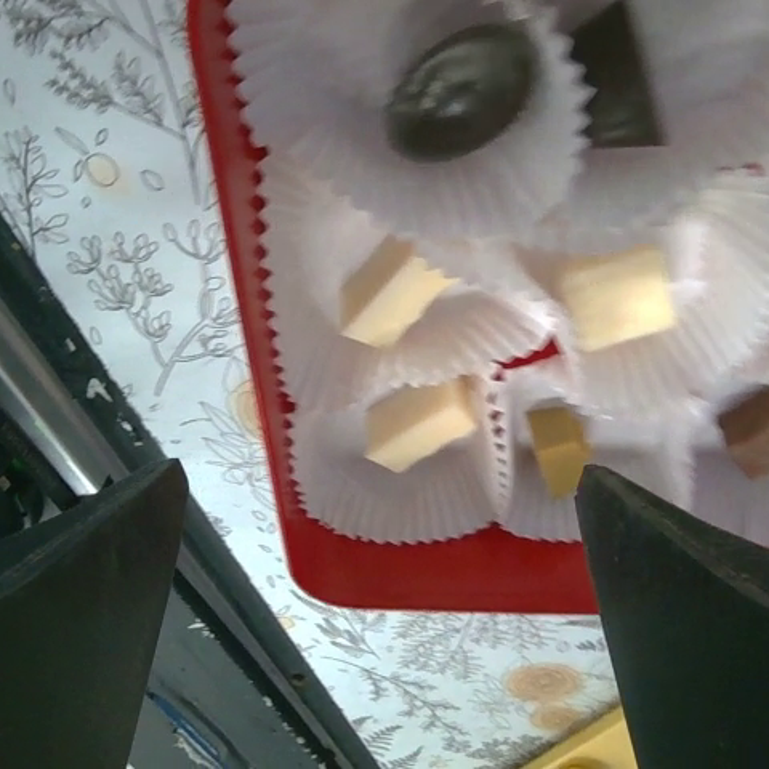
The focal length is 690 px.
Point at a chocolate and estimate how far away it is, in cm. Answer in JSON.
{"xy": [457, 88], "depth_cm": 15.3}
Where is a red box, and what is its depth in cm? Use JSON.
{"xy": [433, 582], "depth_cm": 22.1}
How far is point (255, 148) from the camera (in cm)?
15.8
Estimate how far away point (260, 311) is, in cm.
17.2
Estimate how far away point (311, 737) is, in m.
0.41
